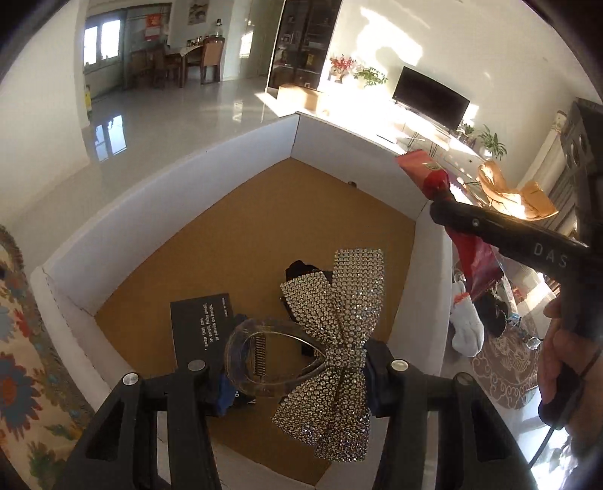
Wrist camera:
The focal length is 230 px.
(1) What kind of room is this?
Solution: A living room
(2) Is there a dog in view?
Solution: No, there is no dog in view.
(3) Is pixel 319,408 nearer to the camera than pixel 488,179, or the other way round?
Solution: pixel 319,408
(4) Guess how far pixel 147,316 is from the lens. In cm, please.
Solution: 21.4
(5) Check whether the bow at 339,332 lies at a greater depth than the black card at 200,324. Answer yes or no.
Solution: No.
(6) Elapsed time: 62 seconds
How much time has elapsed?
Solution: 62 seconds
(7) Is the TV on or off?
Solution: It looks off
